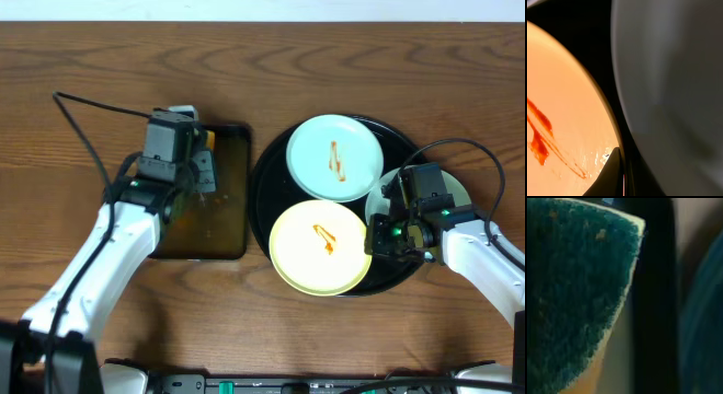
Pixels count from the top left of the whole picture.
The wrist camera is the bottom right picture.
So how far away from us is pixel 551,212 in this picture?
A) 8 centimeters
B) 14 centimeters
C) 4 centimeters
A
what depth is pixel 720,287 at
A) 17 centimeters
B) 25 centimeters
B
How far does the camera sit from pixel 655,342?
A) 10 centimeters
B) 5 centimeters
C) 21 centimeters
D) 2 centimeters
C
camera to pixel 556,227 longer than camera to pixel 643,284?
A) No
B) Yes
A
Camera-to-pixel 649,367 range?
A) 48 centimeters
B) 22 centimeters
B
